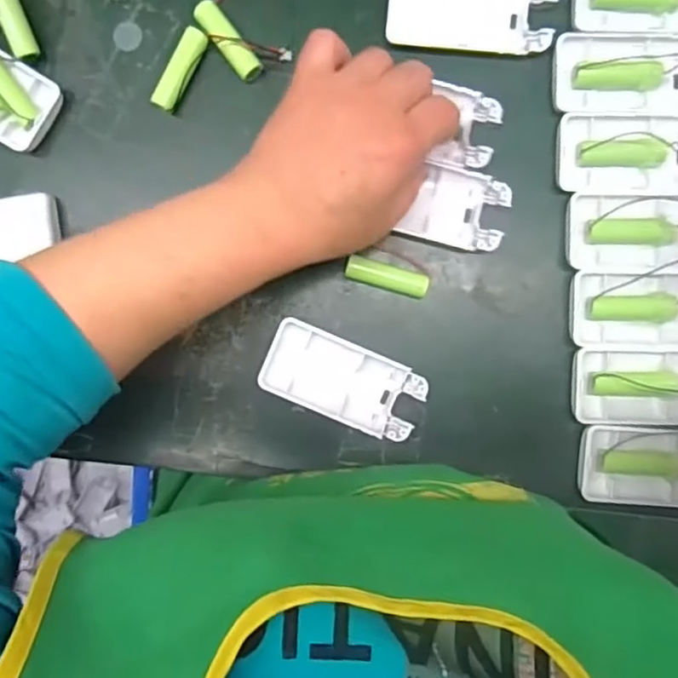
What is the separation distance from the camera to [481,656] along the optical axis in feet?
0.796

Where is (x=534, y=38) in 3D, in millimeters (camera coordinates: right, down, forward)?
(113, -174, 371)

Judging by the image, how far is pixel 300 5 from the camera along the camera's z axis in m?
0.379

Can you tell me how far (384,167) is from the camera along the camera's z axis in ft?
1.016

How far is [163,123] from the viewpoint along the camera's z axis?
1.267 ft

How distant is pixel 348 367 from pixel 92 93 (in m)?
0.226

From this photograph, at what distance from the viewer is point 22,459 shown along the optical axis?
29.5 cm

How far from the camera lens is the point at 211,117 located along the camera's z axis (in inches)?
15.23

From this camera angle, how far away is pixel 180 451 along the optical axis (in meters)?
0.395

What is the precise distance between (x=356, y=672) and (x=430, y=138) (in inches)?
9.43

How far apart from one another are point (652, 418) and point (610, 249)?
0.340 feet

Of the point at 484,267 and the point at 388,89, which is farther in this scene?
the point at 484,267

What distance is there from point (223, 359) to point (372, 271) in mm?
105

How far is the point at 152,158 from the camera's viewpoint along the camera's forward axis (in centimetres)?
38.8

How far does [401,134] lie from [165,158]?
157 millimetres

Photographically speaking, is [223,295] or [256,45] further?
[256,45]

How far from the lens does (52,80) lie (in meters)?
0.380

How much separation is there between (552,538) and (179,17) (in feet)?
1.162

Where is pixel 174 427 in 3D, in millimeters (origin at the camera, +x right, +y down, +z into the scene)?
(-101, 54, 395)

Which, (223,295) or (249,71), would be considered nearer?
(223,295)

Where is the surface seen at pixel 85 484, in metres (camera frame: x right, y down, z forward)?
(-0.418, 0.240, 1.061)
